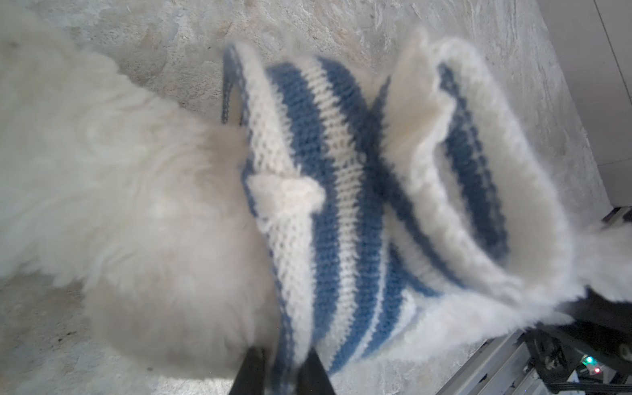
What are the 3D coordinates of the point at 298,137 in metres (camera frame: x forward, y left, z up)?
(0.070, 0.005, 0.014)

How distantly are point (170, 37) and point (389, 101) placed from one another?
8.00 inches

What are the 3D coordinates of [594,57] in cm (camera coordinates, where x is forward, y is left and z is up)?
(56.5, -49.3, 23.6)

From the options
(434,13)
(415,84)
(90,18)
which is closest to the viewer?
(415,84)

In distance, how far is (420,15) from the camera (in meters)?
0.361

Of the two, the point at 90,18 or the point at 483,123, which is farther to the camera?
the point at 90,18

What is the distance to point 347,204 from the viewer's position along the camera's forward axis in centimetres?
7.4

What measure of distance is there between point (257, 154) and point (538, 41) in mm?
636

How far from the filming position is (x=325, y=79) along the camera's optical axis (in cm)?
7.4

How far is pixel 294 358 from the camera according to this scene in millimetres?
76

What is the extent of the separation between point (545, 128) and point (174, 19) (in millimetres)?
544

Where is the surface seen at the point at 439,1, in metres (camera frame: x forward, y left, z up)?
(0.387, -0.159, 0.243)

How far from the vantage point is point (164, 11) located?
0.196 metres

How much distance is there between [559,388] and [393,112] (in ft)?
1.489

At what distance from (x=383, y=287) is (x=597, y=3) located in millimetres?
733

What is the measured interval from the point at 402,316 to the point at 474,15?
47.9cm

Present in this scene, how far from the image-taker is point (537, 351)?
352 mm

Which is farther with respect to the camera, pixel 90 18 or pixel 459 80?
pixel 90 18

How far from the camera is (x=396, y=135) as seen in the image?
0.224 feet

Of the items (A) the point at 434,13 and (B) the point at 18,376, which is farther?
(A) the point at 434,13

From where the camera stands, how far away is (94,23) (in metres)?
0.170

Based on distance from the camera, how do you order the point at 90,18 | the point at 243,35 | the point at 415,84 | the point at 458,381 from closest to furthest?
1. the point at 415,84
2. the point at 90,18
3. the point at 243,35
4. the point at 458,381

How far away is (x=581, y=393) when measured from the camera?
15.62 inches
